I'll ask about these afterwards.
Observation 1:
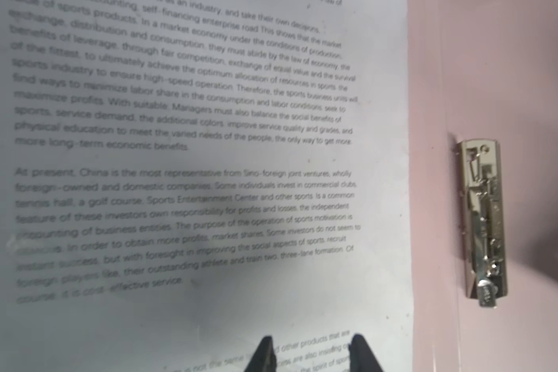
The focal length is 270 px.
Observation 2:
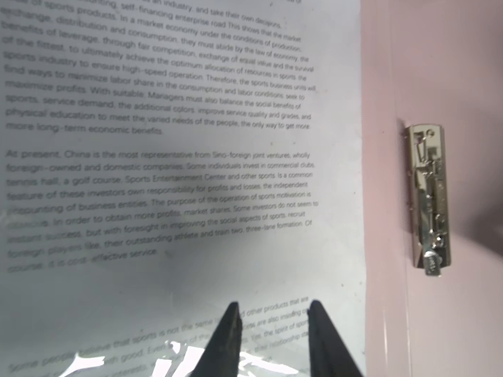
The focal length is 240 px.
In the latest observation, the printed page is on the left.
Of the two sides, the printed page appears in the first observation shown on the left.
